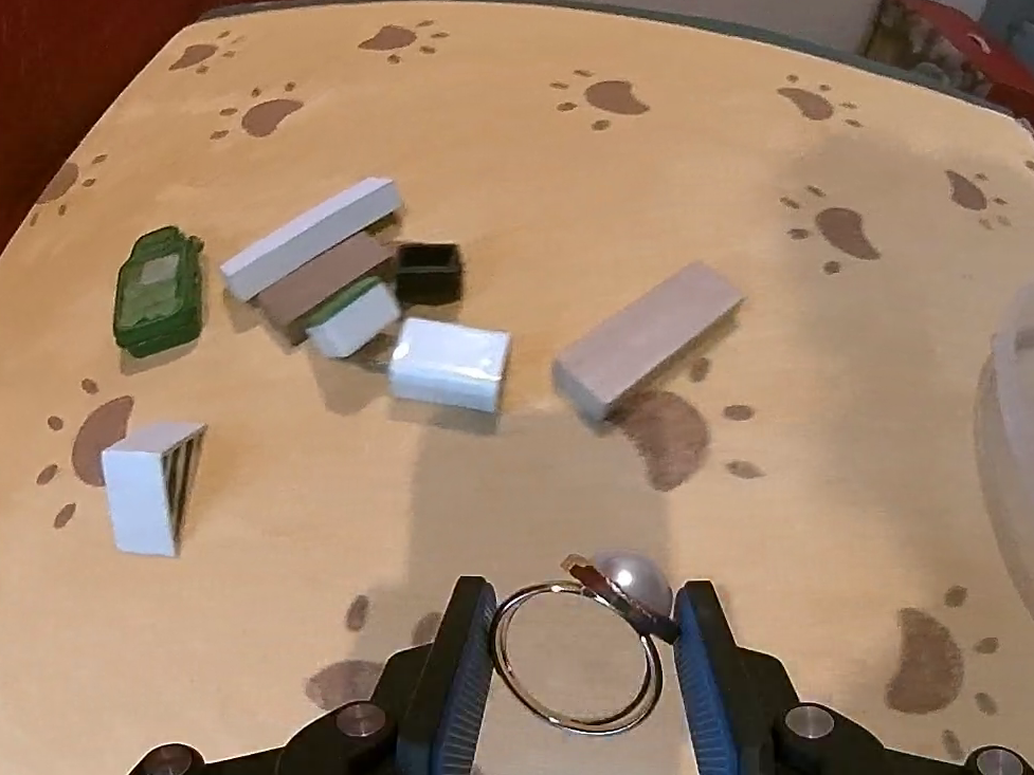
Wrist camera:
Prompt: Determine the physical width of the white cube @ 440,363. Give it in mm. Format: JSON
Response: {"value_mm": 43}

